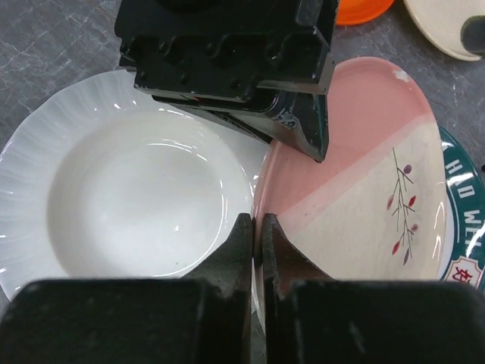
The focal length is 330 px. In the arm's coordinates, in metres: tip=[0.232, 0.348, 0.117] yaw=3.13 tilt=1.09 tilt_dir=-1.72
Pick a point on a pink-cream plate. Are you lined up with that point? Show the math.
Pink-cream plate: pixel (366, 174)
Spot straight below the gripper: (225, 230)
Offset right in the image ≈ 0.078 m
Offset up in the image ≈ 0.032 m
Image right, in the arm's axes = (cos(yaw), sin(yaw)) = (cos(3.13), sin(3.13)) = (-1.000, 0.012)
Image up, in the arm's axes = (-sin(yaw), cos(yaw)) = (-0.012, -1.000)
Move = offset right · image right + offset up · image up = 0.078 · (-1.000, 0.012) + 0.032 · (-0.012, -1.000) = (-0.078, -0.031) m
Target = tip + move = (0.232, 0.348) + (-0.078, -0.031) = (0.154, 0.317) m
Distance to move = √((-0.078)² + (-0.031)²) = 0.084 m
Lined up (within 0.02 m)? 0.084 ≥ 0.02, so no
